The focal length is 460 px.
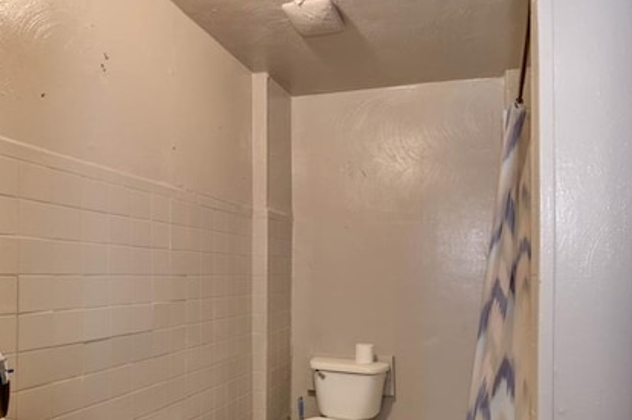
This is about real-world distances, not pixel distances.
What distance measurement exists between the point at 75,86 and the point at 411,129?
174 cm

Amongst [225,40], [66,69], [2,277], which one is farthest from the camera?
[225,40]

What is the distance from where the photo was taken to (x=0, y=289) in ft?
4.34

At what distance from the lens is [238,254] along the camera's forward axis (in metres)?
2.45

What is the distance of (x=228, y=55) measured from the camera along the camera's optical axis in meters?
2.48

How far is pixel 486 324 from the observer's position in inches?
71.9

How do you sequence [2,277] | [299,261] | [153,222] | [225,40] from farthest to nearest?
[299,261], [225,40], [153,222], [2,277]

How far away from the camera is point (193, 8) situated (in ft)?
6.99

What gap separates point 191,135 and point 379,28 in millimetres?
976

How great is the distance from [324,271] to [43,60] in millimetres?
1752

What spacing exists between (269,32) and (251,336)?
153 centimetres

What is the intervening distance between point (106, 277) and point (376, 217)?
1537 mm

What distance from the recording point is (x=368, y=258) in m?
2.73

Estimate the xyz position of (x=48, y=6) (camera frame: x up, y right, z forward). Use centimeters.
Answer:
(59, -78, 154)

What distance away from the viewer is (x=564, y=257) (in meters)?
0.73

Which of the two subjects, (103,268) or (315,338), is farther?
(315,338)

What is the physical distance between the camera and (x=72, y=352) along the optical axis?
151 cm

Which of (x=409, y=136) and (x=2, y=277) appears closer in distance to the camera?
(x=2, y=277)

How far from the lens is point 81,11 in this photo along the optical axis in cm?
166

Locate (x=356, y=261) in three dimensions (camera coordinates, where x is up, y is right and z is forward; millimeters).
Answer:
(-318, 251, 2753)

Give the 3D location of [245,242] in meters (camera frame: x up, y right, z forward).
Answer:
(-0.18, -0.37, 2.51)

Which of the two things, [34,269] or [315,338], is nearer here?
[34,269]

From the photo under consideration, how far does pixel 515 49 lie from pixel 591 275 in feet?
6.08
